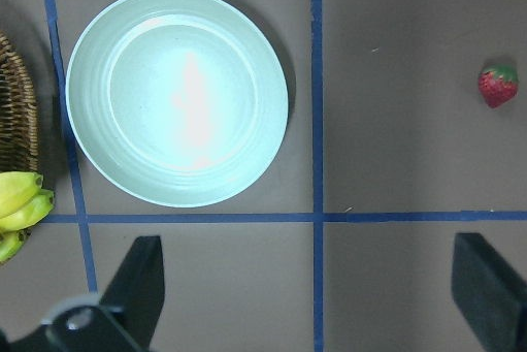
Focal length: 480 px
Prompt: Teleop check — nudging the hand 5 in forward, would it still be short of the pale mint-green plate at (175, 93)?
Response: Yes.

Prompt: What move in the plane normal to the approach direction makes the tool tip face the pale mint-green plate head-on?
Response: It needs 4.2 in to the left and 0.4 in up.

